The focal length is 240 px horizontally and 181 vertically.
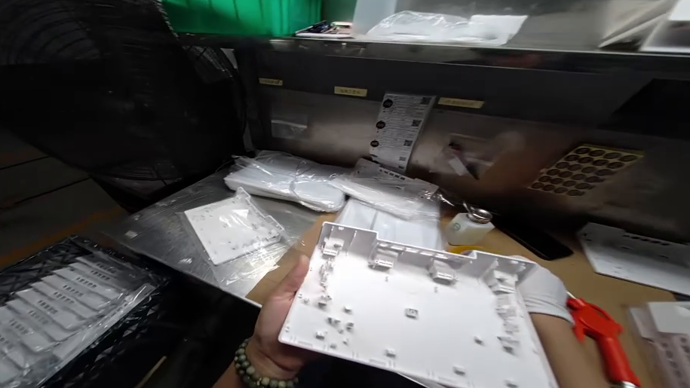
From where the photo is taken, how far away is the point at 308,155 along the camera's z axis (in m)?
0.70

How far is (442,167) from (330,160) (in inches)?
11.32

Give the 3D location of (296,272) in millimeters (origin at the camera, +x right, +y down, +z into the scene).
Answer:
(-48, 103, 220)

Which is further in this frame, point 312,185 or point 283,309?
point 312,185

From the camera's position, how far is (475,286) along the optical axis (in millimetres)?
268

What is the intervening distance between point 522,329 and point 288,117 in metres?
0.70

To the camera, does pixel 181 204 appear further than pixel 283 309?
Yes

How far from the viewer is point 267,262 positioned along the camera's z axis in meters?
0.41

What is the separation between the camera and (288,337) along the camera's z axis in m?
0.18

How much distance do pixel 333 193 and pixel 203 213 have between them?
1.035 ft

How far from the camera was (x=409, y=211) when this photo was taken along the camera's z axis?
55.6 centimetres

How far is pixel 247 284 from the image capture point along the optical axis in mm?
373

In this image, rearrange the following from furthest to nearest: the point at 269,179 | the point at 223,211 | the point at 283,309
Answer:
the point at 269,179 → the point at 223,211 → the point at 283,309

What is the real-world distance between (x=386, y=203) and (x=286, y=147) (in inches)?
14.51

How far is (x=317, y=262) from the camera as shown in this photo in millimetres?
256

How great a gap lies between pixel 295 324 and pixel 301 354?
36 mm

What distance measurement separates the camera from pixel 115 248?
536mm

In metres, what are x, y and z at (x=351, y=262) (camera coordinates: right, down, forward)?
(0.007, 0.105, 0.266)

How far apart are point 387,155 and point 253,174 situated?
339mm

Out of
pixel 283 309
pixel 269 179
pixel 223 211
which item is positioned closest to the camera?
pixel 283 309

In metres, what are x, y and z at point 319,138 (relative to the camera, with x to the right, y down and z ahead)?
(-0.079, -0.213, 0.720)

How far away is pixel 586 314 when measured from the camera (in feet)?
1.31
